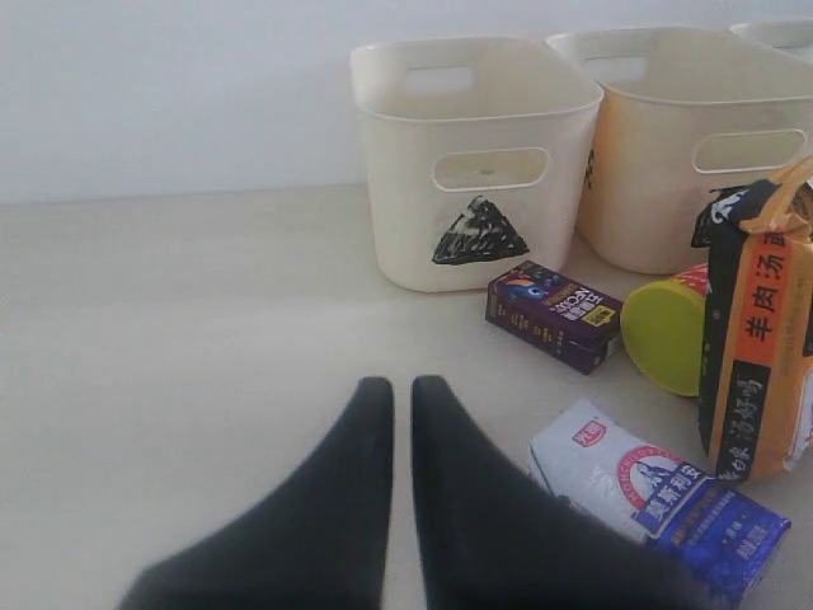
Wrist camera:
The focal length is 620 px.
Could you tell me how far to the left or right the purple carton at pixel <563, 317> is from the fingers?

10.0 centimeters to the right, more or less.

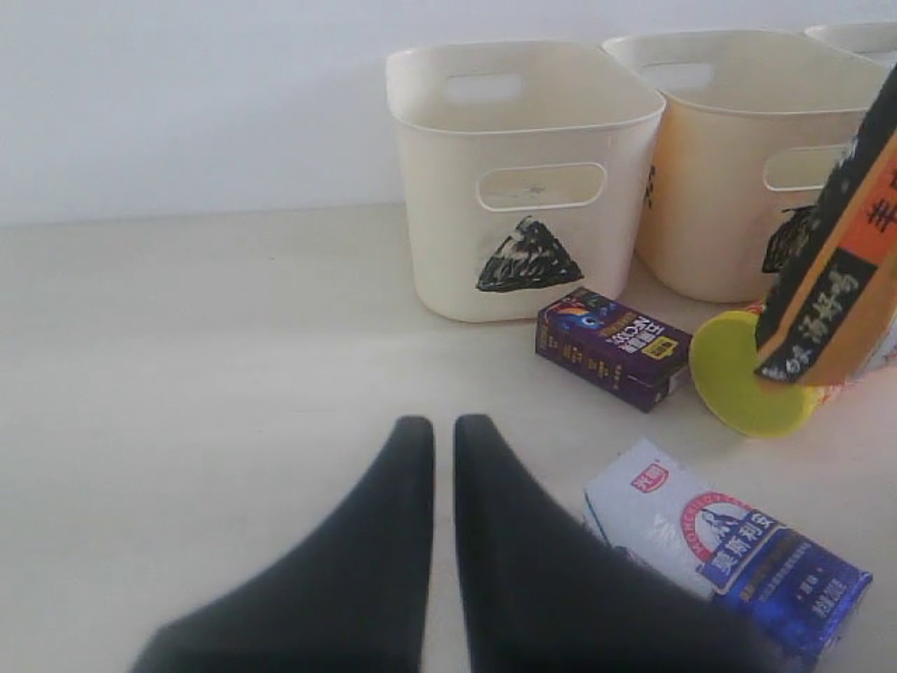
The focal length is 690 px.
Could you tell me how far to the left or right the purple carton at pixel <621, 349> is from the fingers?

10.0 centimeters to the right, more or less.

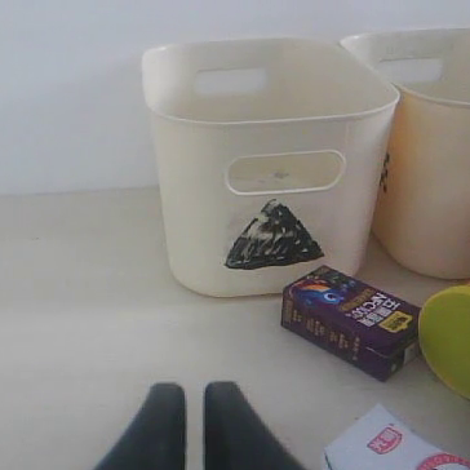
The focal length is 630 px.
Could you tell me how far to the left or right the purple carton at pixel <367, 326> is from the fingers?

10.5 centimeters to the right, more or less.

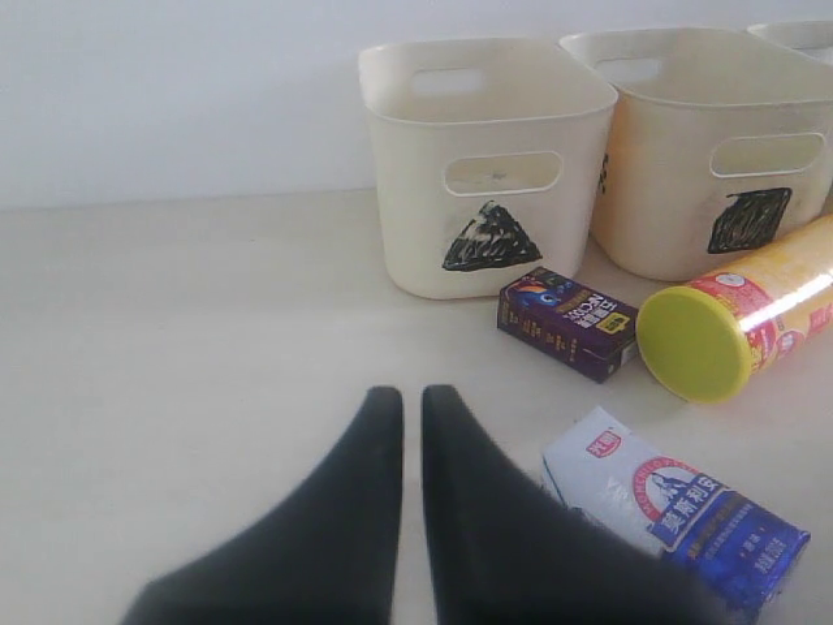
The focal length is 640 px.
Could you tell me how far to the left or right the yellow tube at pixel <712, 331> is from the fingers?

15.6 centimeters to the right, more or less.

